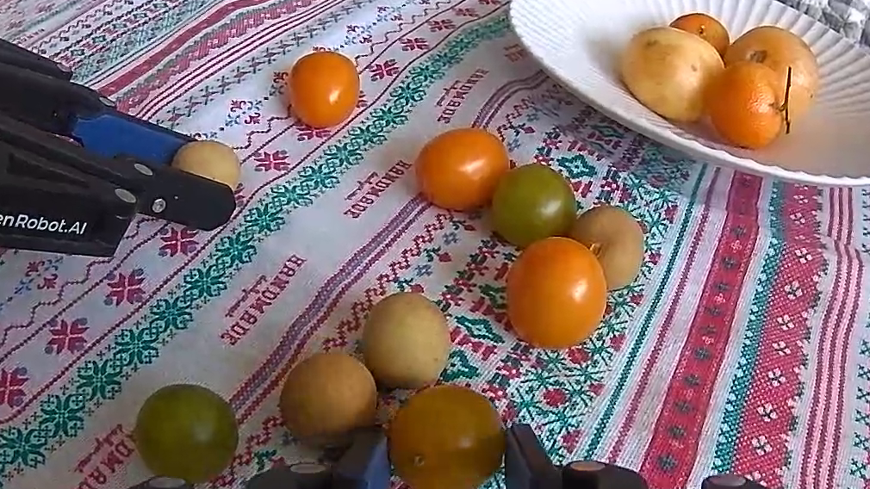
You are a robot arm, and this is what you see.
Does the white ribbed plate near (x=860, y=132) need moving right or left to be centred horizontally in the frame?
left
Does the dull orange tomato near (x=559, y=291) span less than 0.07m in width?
yes
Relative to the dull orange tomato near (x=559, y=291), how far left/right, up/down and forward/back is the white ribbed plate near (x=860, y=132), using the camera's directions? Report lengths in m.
0.168 right / 0.077 up / 0.073 forward
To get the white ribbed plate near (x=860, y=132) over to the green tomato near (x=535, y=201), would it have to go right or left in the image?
left
